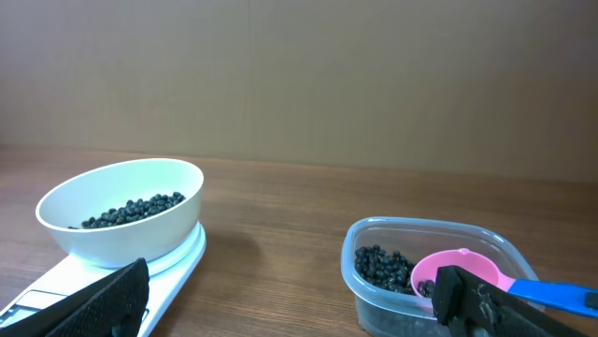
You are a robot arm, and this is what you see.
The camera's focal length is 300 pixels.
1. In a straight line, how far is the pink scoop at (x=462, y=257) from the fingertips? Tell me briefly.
About 9.9 inches straight-line.
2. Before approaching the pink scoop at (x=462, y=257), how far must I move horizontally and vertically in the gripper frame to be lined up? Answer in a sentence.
Move 6.1 inches to the right and 4.9 inches down.
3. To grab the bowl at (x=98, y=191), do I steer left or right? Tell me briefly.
left
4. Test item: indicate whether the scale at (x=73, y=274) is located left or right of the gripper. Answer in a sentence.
I'm going with left.
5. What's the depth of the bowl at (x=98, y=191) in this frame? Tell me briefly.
Depth: 15.1 inches.
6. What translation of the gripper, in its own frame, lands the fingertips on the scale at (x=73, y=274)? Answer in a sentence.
The fingertips will meet the scale at (x=73, y=274) after a gripper-frame move of 9.5 inches to the left, 6.6 inches down and 6.8 inches forward.
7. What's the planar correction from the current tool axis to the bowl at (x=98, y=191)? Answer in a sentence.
The alignment correction needed for the bowl at (x=98, y=191) in gripper coordinates is 10.0 inches to the left and 4.6 inches down.
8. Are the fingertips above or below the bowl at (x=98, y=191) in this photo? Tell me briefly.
In the photo, the fingertips are below the bowl at (x=98, y=191).
